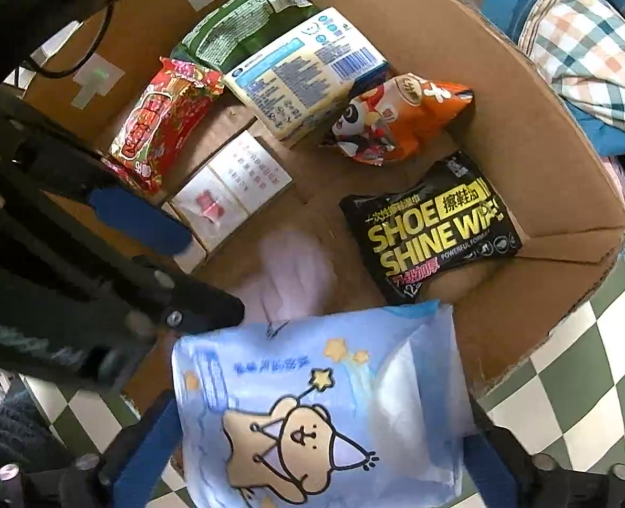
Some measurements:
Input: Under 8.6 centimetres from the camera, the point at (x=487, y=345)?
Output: No.
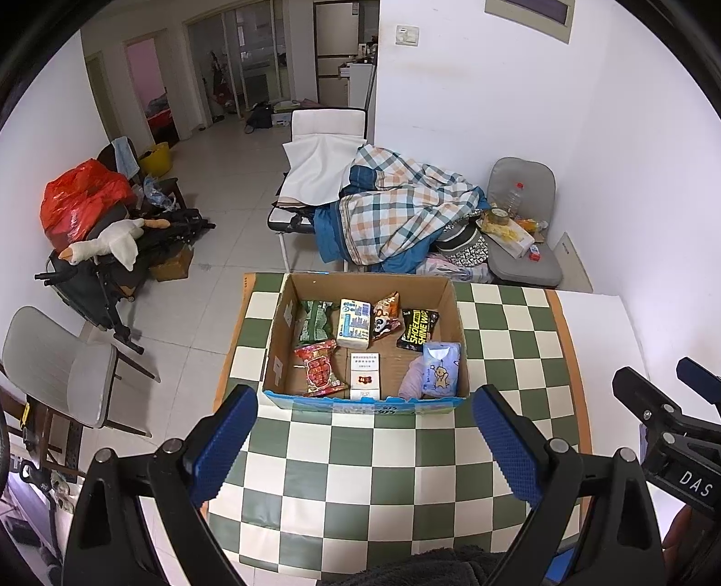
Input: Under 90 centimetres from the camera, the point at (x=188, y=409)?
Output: No.
